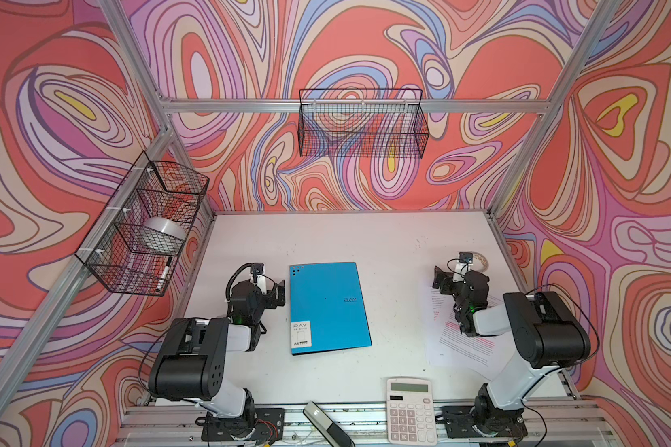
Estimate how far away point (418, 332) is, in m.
0.910
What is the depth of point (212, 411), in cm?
56.4
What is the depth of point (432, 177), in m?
1.171
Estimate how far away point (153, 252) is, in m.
0.762
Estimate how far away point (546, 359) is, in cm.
49.0
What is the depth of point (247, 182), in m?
1.170
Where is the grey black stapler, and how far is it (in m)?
(311, 410), 0.753 m
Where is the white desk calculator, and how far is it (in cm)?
(410, 407), 75.4 cm
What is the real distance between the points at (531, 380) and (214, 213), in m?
1.195
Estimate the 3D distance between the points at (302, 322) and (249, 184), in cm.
59.6
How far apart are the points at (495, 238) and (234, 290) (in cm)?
98.8
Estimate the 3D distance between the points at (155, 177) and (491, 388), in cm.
102.6
